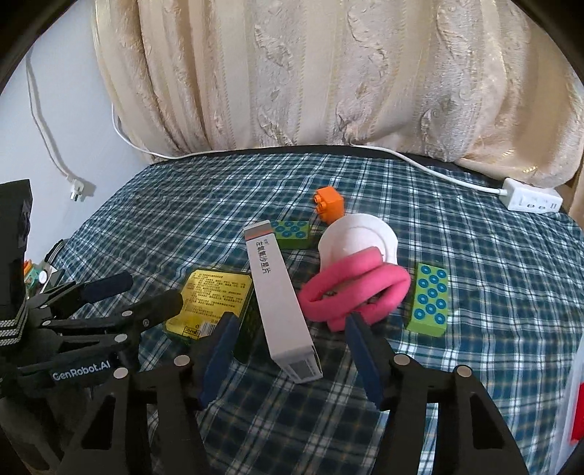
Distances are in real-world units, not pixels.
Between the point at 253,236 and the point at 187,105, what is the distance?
482 mm

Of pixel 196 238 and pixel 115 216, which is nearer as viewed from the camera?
pixel 196 238

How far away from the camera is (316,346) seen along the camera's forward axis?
158 mm

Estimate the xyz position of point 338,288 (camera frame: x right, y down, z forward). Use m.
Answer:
(0.032, 0.023, 0.158)

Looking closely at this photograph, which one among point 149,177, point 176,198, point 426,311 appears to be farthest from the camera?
point 149,177

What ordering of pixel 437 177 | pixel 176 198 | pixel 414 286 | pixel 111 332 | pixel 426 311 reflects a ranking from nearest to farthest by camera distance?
pixel 111 332, pixel 426 311, pixel 414 286, pixel 437 177, pixel 176 198

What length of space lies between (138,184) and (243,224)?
1.476ft

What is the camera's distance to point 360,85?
295 millimetres

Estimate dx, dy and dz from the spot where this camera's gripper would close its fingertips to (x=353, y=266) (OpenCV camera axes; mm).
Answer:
(42, -30, 29)

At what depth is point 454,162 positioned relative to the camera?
1.006 feet

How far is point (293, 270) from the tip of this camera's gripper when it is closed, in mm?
87

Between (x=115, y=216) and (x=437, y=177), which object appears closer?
(x=437, y=177)

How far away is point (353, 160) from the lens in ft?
1.209

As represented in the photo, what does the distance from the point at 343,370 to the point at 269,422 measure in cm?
6.3

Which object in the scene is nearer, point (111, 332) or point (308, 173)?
point (111, 332)

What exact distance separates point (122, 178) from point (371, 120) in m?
0.702

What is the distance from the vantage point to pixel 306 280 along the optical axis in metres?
0.202

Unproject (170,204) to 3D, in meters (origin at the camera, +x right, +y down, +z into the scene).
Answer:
(-0.222, -0.096, 0.356)

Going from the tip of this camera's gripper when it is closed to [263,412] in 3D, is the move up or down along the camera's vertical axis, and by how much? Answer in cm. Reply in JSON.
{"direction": "down", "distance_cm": 7.0}

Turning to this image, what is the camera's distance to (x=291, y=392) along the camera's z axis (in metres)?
0.135

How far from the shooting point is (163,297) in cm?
13.2

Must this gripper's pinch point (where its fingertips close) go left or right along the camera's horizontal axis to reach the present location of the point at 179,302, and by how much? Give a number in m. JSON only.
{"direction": "left", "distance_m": 0.083}

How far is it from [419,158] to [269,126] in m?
0.317

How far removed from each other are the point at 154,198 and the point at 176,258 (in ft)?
0.814

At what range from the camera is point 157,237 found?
0.292m

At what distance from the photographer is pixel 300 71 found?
0.312m

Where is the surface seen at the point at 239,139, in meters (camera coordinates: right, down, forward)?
(-0.129, -0.284, 0.479)
